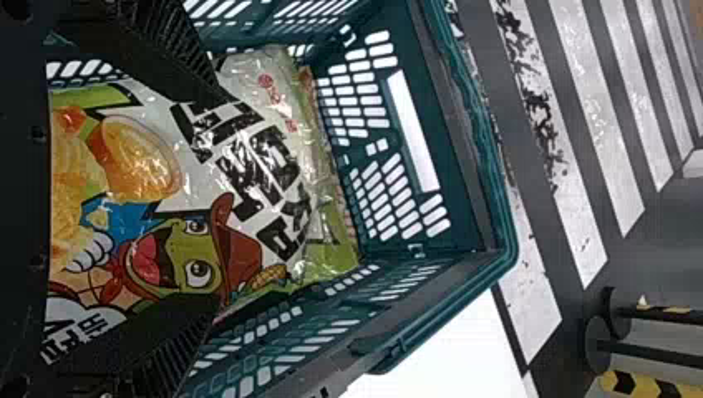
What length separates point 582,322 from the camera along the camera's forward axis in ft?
6.764

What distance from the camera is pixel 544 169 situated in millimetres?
2042

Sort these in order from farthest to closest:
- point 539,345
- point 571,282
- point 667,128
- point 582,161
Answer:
1. point 667,128
2. point 582,161
3. point 571,282
4. point 539,345

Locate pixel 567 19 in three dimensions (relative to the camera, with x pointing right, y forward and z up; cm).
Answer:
(151.6, 249.8, 125.3)

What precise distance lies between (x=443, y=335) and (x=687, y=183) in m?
4.613

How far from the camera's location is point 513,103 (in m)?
1.947

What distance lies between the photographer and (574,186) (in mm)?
2221

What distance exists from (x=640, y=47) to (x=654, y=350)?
114.95 inches

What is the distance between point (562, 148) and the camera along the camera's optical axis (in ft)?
7.233

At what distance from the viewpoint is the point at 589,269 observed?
218.9 centimetres

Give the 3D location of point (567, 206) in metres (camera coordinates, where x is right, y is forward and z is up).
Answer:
(1.296, 2.143, -0.054)

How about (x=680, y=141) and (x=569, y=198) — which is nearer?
(x=569, y=198)

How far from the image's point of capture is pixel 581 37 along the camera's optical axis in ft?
8.506

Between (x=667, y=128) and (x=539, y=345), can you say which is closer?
(x=539, y=345)

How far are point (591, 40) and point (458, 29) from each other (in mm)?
1630

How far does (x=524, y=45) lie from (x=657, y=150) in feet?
6.936

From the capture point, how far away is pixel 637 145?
9.669ft

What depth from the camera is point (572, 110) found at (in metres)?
2.352

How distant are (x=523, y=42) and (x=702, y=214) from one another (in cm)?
331.9

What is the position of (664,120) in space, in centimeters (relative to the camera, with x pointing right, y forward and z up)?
(301.5, 343.9, 74.7)

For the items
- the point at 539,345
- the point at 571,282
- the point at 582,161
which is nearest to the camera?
the point at 539,345

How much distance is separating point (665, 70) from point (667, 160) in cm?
106.4
